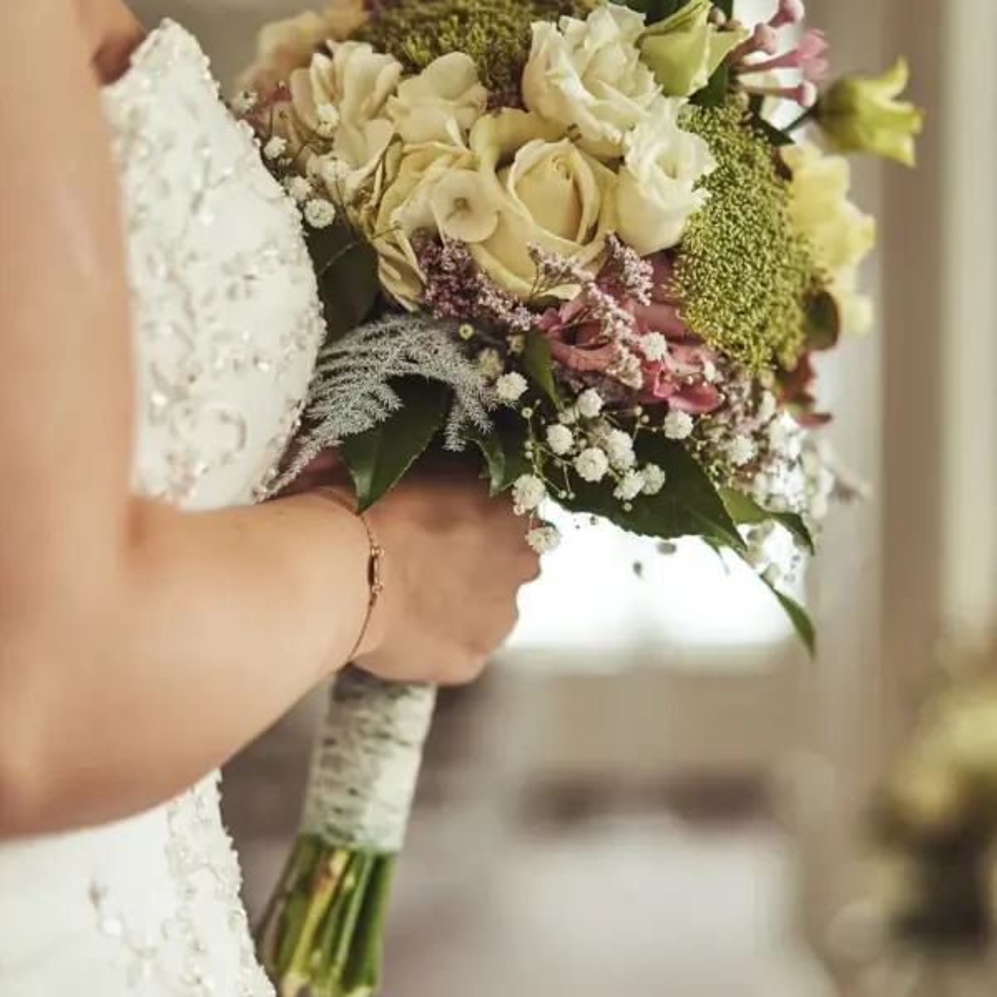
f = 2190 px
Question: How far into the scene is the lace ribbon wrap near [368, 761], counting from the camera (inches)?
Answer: 34.5 in.

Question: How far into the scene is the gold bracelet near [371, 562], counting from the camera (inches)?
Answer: 28.9 in.

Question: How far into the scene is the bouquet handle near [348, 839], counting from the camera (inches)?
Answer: 34.6 in.

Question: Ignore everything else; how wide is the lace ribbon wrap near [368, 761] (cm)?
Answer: 4.2 cm.

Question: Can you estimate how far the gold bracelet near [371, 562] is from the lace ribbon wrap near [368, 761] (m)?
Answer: 0.167 m.

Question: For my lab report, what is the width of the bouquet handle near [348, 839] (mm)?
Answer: 40 mm.

